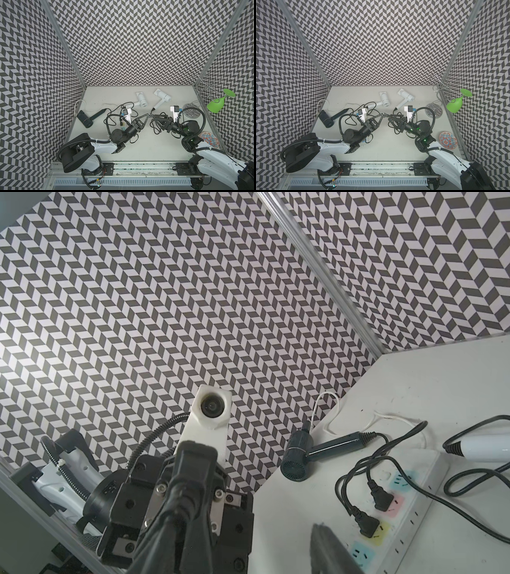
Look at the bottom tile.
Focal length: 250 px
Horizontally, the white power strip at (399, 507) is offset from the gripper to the right.
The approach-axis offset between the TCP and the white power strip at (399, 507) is 17.9 cm.
